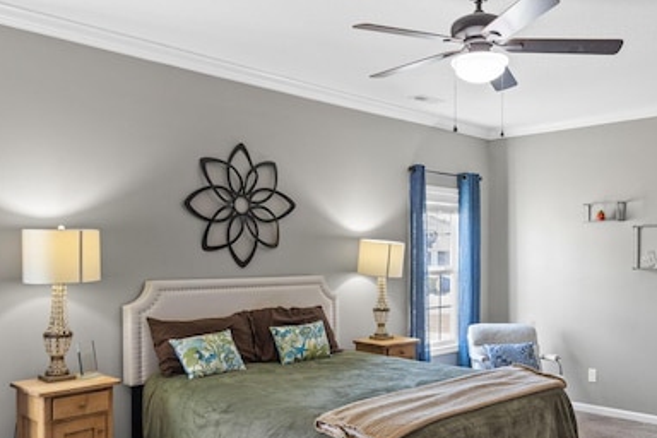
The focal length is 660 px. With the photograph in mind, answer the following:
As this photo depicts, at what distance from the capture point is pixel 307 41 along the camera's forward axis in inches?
162

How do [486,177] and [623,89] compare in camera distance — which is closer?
[623,89]

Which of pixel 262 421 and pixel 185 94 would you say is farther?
pixel 185 94

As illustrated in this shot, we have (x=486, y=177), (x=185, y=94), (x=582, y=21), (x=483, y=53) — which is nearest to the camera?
(x=483, y=53)

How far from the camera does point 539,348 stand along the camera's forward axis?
6.12m

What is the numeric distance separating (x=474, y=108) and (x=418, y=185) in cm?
84

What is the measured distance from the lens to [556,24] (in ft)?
11.9

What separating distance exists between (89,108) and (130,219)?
68 centimetres

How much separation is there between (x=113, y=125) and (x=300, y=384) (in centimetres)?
192

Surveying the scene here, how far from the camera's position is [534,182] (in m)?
6.35

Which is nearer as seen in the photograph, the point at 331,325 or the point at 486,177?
the point at 331,325

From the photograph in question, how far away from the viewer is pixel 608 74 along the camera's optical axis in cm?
455

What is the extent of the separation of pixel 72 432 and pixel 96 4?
86.3 inches

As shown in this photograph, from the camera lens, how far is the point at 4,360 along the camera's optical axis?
3624 mm

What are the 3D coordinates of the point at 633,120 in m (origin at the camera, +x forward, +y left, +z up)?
(5.60, -2.70, 0.87)

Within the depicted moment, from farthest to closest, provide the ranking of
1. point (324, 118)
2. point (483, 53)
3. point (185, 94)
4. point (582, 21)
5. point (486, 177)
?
point (486, 177) > point (324, 118) > point (185, 94) > point (582, 21) > point (483, 53)

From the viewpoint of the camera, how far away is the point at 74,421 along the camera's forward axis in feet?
11.1

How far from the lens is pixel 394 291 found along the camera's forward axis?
5.73 metres

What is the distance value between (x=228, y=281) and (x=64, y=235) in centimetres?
131

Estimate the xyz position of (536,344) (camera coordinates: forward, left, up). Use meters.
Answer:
(5.67, -1.86, -1.13)

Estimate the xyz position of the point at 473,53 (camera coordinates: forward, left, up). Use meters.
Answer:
(2.97, -0.66, 0.75)

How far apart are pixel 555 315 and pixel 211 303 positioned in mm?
3418

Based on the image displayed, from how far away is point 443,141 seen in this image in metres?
6.30
